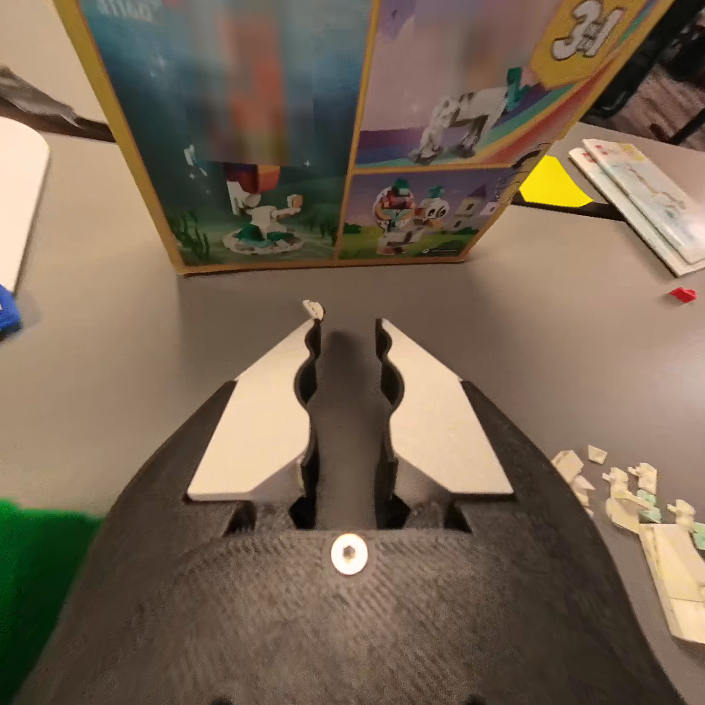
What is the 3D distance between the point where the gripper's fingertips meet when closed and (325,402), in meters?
0.044

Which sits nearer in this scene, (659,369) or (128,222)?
(128,222)

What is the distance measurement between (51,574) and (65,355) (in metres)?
0.087

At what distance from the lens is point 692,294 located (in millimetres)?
261

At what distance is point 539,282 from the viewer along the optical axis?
0.235m

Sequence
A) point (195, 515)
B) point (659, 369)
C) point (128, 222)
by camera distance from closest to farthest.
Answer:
point (195, 515), point (128, 222), point (659, 369)

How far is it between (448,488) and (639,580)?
18.4 centimetres

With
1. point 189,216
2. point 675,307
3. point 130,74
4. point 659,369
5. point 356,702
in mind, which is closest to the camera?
point 356,702

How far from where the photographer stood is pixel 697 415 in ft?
0.704

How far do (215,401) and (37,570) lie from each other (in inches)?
3.44

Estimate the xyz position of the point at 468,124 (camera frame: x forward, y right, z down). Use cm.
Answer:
(12.5, 4.9, -9.7)

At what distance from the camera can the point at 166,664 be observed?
0.039m

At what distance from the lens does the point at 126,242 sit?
6.58 inches

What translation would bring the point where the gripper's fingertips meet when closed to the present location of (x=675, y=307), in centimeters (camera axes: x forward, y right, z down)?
(11.1, 28.8, -2.5)

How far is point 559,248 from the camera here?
10.22 inches

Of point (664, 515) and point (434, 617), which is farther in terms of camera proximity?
point (664, 515)

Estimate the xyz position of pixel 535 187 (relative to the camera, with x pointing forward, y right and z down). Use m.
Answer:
(0.289, 0.179, -0.161)

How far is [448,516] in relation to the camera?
65 mm

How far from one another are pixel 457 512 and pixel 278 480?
39mm

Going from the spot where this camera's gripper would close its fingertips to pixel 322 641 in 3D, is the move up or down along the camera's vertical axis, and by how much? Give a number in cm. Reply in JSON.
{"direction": "down", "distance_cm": 5.5}

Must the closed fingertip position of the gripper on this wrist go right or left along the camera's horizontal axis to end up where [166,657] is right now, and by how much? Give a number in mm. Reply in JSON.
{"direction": "left", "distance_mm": 25}

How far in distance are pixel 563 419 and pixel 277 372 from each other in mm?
185

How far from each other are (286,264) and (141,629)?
6.54 inches

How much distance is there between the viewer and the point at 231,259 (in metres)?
0.165

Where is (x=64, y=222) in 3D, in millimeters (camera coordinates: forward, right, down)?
(163, -159, -72)

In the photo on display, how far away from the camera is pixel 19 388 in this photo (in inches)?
5.01

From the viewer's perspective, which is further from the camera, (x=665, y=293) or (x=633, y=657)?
(x=665, y=293)
